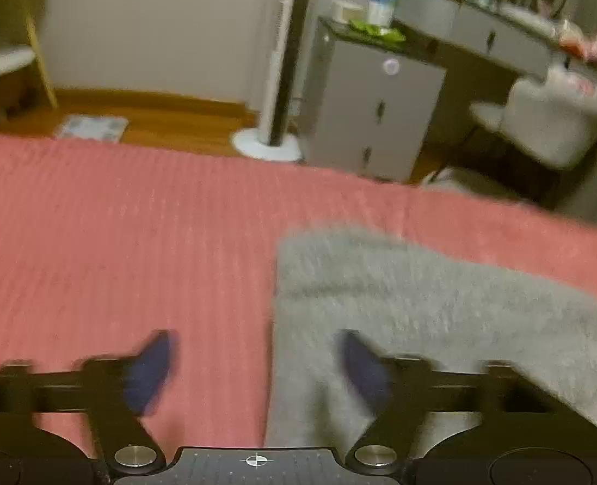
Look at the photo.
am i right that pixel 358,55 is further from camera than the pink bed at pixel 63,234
yep
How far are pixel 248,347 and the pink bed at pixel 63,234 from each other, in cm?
about 19.6 cm
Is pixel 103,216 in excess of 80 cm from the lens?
nope
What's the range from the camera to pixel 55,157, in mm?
about 404 mm
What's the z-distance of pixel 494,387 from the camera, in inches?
about 3.3 in
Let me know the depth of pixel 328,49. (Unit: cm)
about 137.3 cm
